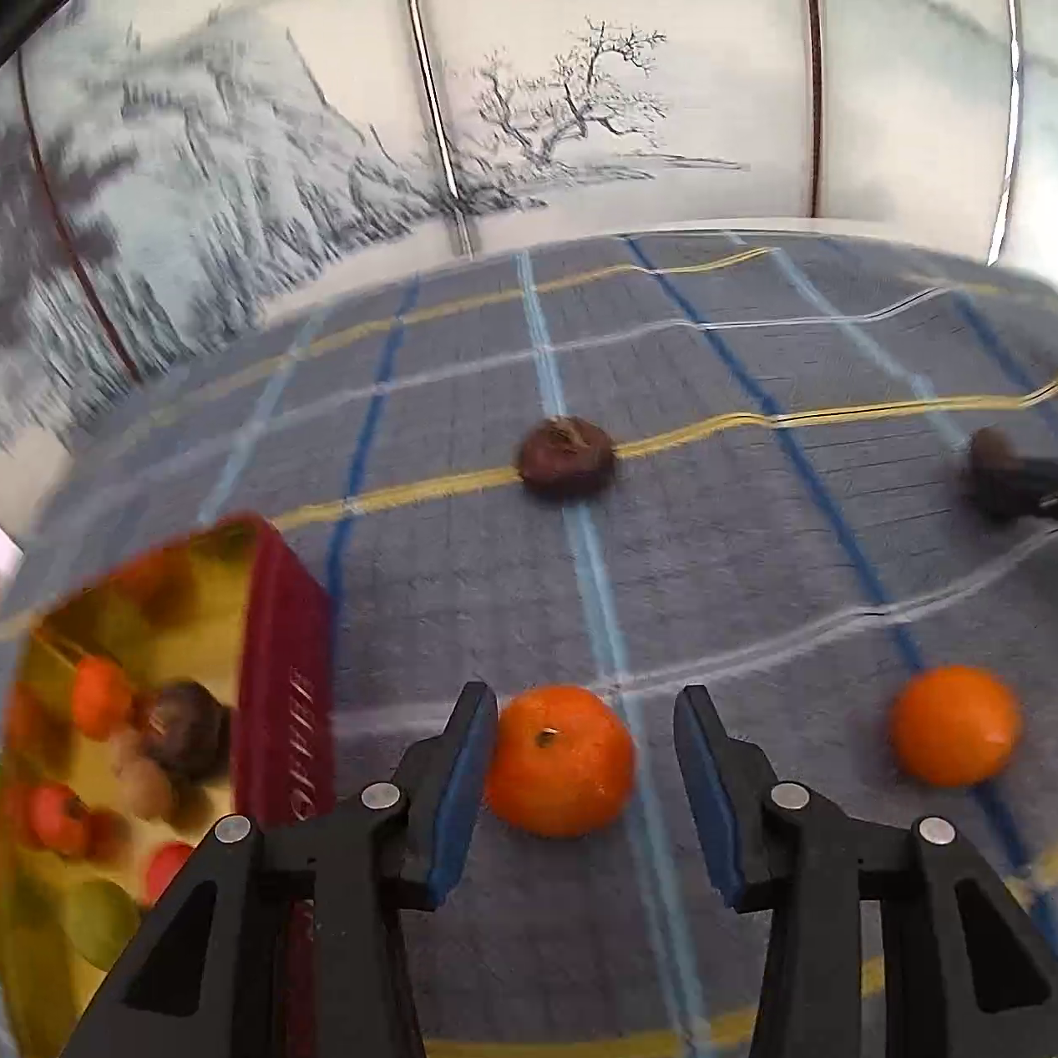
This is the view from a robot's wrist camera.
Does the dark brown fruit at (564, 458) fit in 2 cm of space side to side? No.
